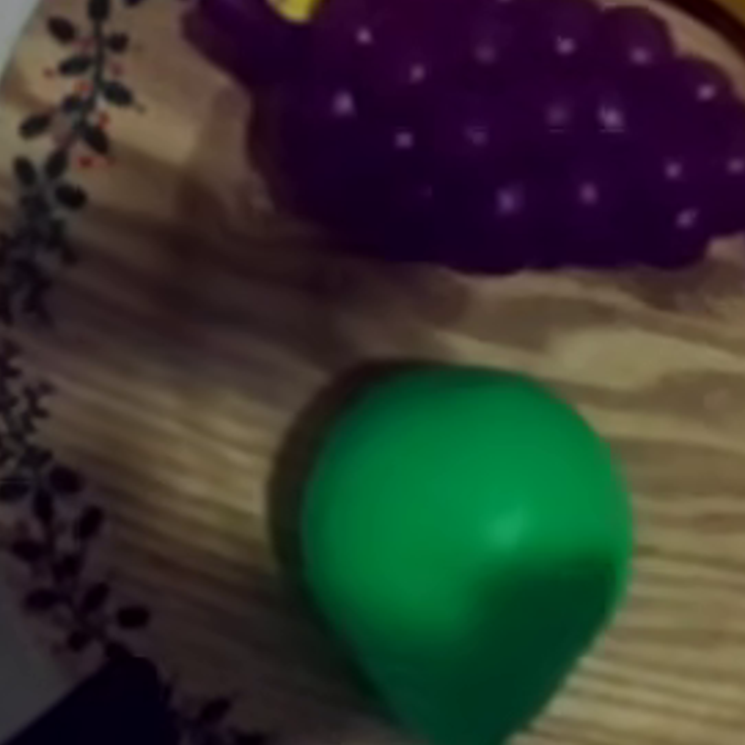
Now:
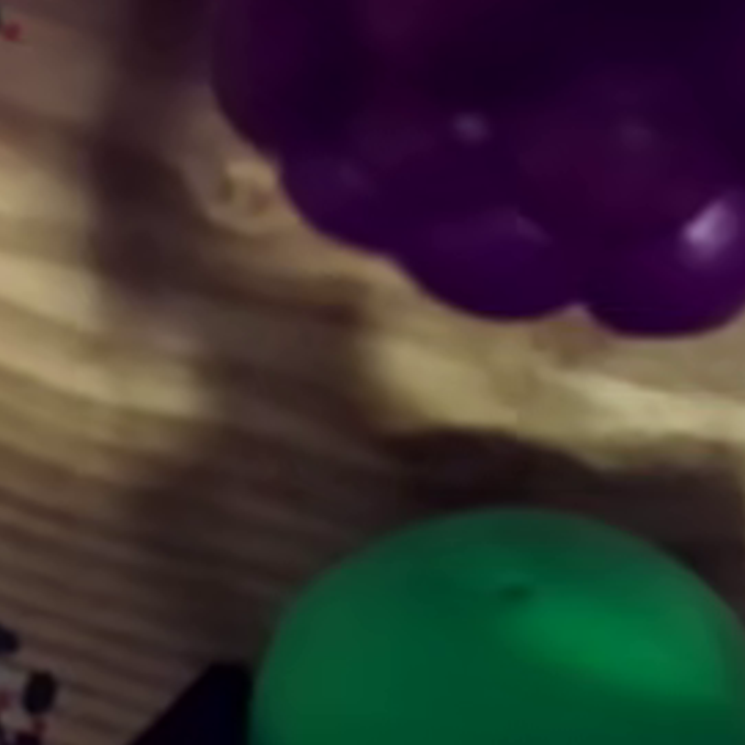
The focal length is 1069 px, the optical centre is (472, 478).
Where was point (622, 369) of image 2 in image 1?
[467, 330]
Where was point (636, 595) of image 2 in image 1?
[478, 380]
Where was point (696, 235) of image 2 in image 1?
[505, 196]
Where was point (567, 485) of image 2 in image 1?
hidden
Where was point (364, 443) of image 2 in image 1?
[316, 366]
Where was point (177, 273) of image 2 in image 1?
[218, 256]
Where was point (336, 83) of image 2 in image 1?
[345, 121]
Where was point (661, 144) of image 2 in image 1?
[489, 149]
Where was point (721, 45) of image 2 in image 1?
[517, 106]
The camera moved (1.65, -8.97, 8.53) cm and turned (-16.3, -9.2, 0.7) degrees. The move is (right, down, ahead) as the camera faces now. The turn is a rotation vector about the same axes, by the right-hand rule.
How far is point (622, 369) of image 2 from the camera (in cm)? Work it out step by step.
Match in image 1: (467, 330)
Lens distortion: small
With the camera's turn undone = (467, 330) rotated by (16.3, 9.2, -0.7) degrees = (644, -8)
Disparity in y = -8 - 369 = -377 px
Pixels from centre = -8 - 478 = -486 px
Depth = (focal length · move down - pixels from centre · move ahead) / disparity = (1069 · (-8.97) - (-486) · 8.53) / (-377) = (-9588.93 - (-4145.58)) / (-377) = -5443.35 / (-377) = 14.4 cm
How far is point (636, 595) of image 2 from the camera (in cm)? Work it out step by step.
Match in image 1: (478, 380)
Lens distortion: small
With the camera's turn undone = (478, 380) rotated by (16.3, 9.2, -0.7) degrees = (656, 50)
Disparity in y = 50 - 595 = -545 px
Pixels from centre = 50 - 478 = -428 px
Depth = (focal length · move down - pixels from centre · move ahead) / disparity = (1069 · (-8.97) - (-428) · 8.53) / (-545) = (-9588.93 - (-3650.84)) / (-545) = -5938.09 / (-545) = 10.9 cm
